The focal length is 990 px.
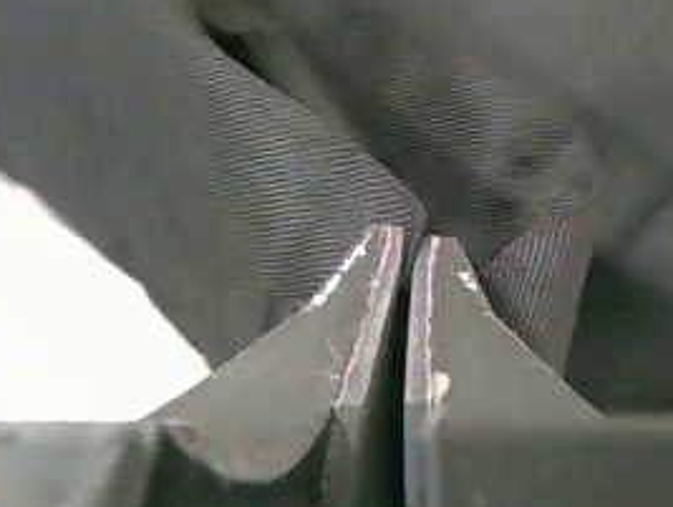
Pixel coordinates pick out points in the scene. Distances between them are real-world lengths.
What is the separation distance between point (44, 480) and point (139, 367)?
435 millimetres

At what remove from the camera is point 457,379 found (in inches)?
3.54

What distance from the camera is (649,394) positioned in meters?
0.299

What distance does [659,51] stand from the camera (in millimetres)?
307

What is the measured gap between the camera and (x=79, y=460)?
0.036 m

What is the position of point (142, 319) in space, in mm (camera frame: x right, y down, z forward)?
(-86, 28, 461)

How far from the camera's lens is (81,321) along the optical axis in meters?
0.482

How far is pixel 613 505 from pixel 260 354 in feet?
0.222

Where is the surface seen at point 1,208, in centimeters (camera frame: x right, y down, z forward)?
(-16.7, -2.4, 51.7)

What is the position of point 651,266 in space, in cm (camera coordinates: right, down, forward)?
(9.8, 0.4, 30.0)

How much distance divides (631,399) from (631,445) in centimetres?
28.1

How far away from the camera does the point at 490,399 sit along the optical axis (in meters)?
0.085

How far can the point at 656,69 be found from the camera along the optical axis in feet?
1.006

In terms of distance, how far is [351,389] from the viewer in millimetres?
90

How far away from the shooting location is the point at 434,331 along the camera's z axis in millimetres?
103
